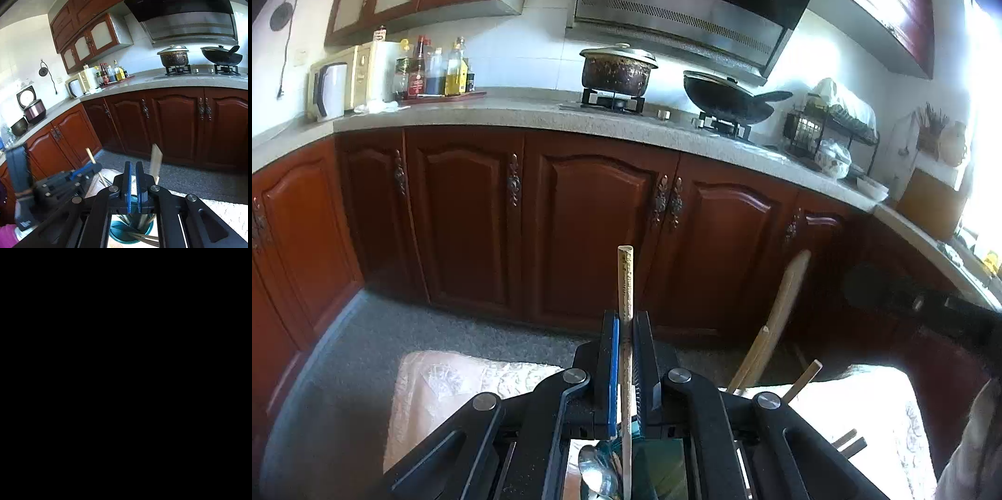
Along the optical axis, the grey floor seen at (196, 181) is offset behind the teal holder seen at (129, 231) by 0.560 m.
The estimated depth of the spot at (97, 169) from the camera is 0.190 m.
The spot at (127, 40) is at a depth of 1.034 m.
